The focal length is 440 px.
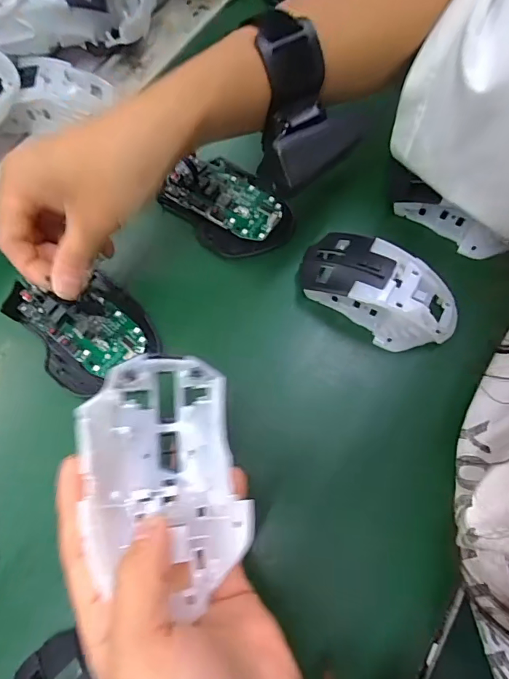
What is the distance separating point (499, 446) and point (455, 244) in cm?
17.1

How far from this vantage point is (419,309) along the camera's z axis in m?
0.294

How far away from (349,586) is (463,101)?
0.302m

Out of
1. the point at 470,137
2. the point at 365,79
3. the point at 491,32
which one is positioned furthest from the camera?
the point at 365,79

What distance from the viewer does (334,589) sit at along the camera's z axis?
10.63 inches

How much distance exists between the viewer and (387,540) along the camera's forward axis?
0.947 feet

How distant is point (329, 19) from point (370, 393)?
24.5 cm

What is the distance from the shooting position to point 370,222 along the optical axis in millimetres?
361

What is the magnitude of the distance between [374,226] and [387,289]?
0.088 m

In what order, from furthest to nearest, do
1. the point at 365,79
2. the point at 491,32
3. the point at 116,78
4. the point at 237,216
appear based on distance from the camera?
the point at 116,78
the point at 237,216
the point at 365,79
the point at 491,32

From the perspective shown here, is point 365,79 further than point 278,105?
Yes

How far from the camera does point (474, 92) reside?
0.827 feet

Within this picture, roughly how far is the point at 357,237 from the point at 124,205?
0.526 ft

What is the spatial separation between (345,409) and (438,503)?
0.297 feet

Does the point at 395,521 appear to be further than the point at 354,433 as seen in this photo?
No

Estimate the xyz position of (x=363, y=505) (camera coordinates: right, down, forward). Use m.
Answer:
(0.077, 0.117, 0.304)

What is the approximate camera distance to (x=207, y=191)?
0.353 metres

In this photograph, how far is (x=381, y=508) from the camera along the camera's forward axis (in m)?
0.302

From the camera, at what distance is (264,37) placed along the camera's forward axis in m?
0.255

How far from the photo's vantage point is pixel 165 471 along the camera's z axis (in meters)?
0.220

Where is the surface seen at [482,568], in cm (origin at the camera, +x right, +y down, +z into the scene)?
(12.3, 12.4, 22.8)

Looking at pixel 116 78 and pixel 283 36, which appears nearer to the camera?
pixel 283 36

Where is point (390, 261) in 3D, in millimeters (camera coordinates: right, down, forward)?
(94, -53, 305)
